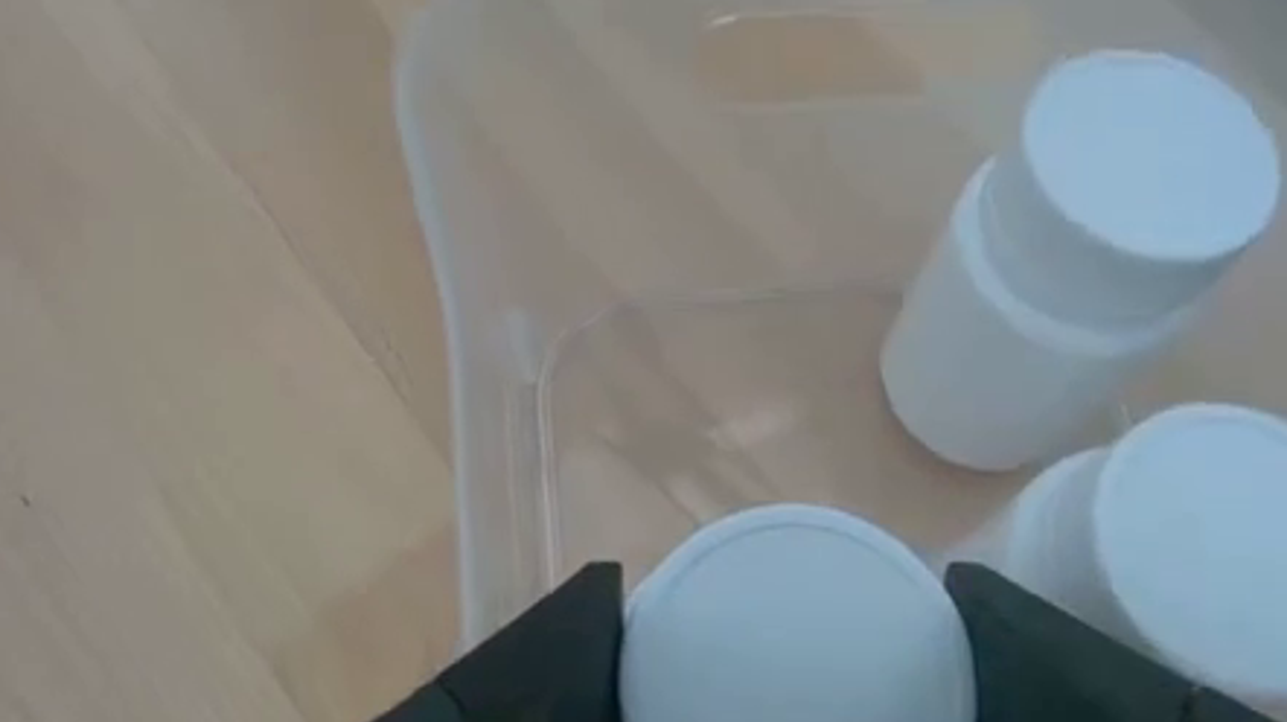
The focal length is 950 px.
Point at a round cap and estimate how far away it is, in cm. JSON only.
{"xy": [799, 703], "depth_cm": 9.1}
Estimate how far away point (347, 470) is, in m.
0.184
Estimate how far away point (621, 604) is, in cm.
10.2
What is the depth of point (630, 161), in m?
0.210
